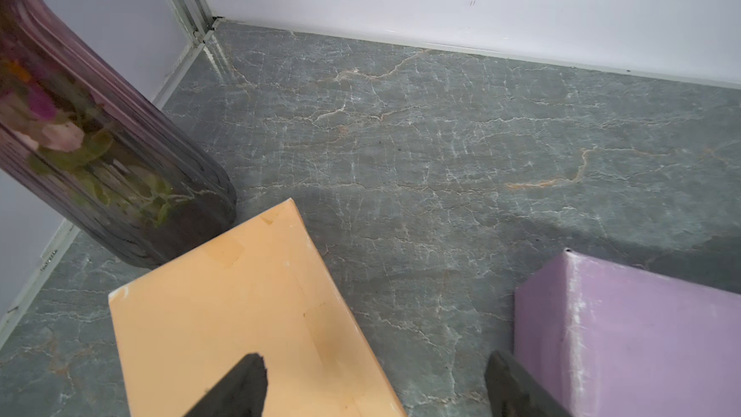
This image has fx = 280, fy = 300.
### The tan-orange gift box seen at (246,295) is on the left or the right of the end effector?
Left.

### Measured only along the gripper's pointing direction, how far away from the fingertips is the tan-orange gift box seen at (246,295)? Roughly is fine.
8 centimetres.

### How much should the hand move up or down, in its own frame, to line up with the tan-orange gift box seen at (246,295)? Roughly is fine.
Down: 4 centimetres.

